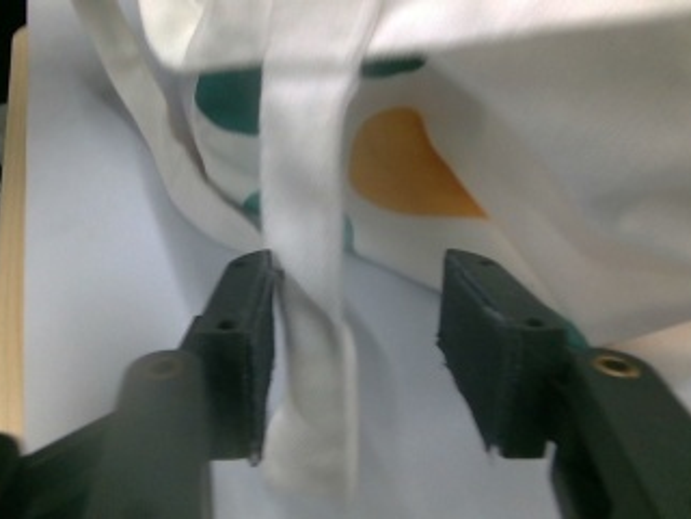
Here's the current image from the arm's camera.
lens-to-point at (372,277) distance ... 8 inches.
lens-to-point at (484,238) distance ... 8 inches.
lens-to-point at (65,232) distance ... 9 inches.
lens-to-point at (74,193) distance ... 10 inches.
